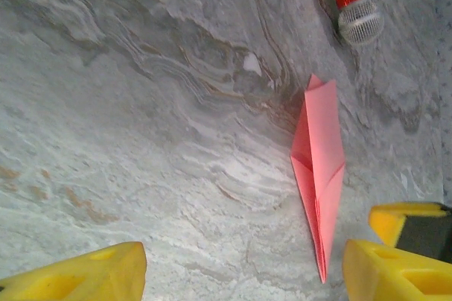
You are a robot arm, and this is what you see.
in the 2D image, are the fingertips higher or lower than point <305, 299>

higher

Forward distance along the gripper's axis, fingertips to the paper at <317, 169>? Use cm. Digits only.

17.4

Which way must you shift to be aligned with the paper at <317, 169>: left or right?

right

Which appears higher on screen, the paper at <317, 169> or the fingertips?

the paper at <317, 169>

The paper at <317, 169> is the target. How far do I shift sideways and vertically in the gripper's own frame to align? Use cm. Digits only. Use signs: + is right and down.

(7.1, 6.7)

